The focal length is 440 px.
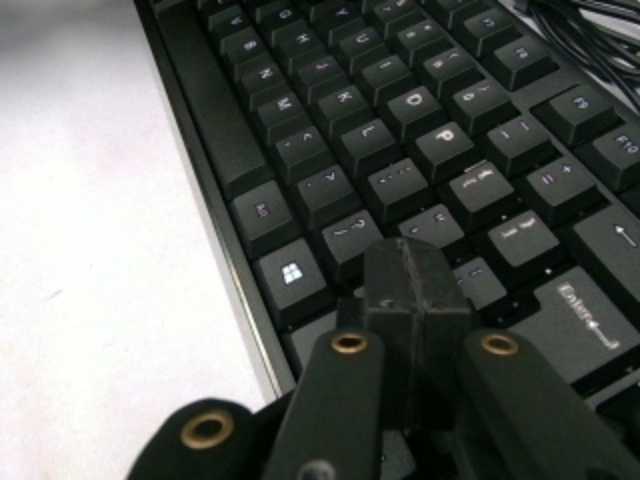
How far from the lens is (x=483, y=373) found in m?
0.059

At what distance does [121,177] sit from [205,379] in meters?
0.092

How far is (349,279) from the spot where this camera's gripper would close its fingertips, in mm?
12

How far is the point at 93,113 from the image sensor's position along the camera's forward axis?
200mm

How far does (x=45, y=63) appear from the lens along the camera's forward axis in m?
0.226

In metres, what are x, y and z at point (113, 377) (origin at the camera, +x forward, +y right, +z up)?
(0.135, -0.062, -0.041)

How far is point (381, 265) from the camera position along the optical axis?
0.272 ft

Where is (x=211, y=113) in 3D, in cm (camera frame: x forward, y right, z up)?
(16.0, -3.9, 4.6)

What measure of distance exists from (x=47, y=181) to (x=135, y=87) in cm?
5.6

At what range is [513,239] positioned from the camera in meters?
0.109

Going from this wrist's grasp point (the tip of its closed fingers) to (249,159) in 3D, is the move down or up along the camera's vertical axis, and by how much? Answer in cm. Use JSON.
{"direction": "up", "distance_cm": 3.3}

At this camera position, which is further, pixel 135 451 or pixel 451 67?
pixel 451 67

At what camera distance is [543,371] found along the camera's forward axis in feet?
0.191

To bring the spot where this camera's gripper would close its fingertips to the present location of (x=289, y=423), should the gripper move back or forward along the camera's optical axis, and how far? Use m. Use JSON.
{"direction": "back", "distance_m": 0.059}

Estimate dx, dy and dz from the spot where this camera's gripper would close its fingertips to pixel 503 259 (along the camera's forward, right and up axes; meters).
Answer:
(-0.004, 0.028, 0.002)

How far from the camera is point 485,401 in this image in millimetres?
57

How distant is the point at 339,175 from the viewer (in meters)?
0.131

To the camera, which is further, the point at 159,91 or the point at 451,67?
the point at 159,91

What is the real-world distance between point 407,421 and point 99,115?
0.188 metres

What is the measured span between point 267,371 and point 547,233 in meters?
0.081

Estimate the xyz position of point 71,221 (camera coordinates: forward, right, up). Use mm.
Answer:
(171, -93, 7)

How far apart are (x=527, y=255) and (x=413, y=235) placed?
0.030 m

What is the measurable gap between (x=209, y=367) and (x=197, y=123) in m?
0.088

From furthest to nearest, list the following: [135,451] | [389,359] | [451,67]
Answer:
[451,67]
[135,451]
[389,359]

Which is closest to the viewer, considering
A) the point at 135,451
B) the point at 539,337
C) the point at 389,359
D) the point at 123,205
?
the point at 389,359

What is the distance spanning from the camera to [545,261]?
105 millimetres
